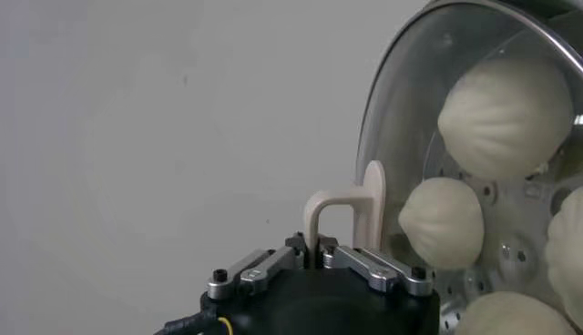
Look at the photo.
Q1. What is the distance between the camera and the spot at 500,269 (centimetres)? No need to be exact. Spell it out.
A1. twenty-one centimetres

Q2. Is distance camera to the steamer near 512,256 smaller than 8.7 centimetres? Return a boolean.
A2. false

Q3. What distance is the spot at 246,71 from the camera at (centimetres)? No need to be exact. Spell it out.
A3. forty-eight centimetres

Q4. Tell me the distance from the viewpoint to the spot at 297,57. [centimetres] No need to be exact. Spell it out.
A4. forty-eight centimetres

